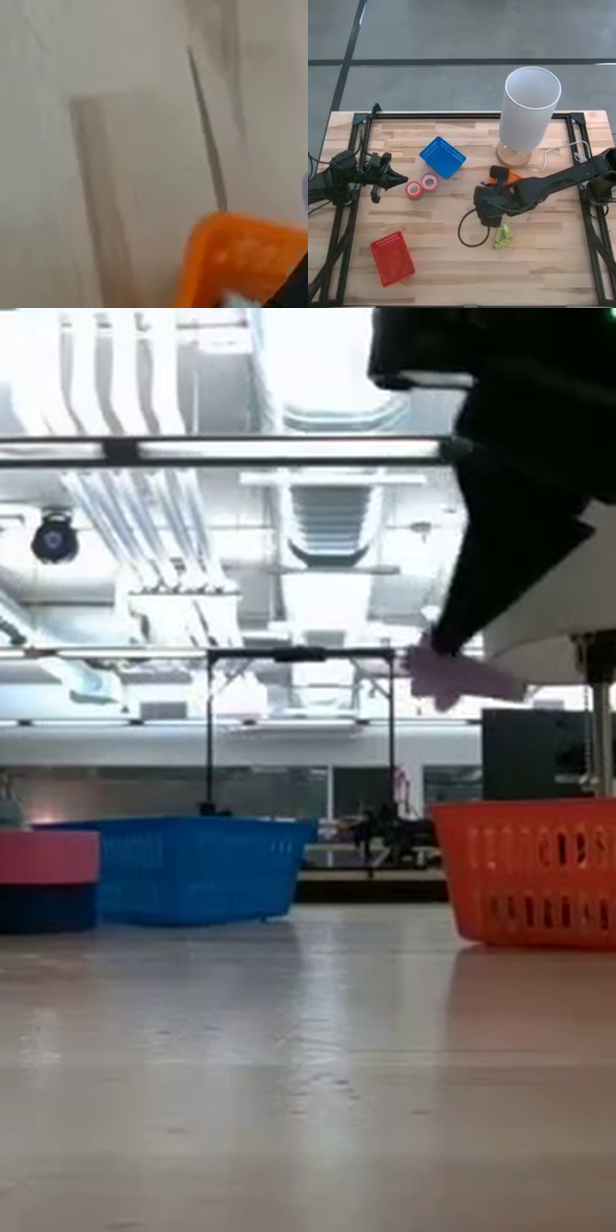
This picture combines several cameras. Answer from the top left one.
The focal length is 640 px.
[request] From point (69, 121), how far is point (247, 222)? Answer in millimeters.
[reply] 81
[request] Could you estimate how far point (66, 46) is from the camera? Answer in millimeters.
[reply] 231
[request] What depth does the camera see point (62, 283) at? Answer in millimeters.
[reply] 220
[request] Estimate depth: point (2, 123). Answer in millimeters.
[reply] 224
